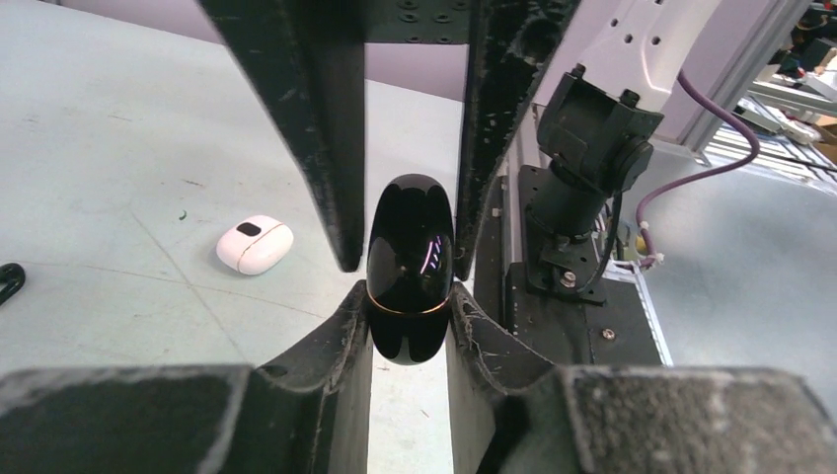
Looking at the black earbud at [411, 239], how wide is it in centimetres? Number only.

2.3

Measure the black earbud at [411, 239] for me, longest side. Answer in centimetres. Number only.

5.6

Please tell me the depth of the black earbud at [411, 239] as seen from the camera. Answer in centimetres. Number only.

11.5

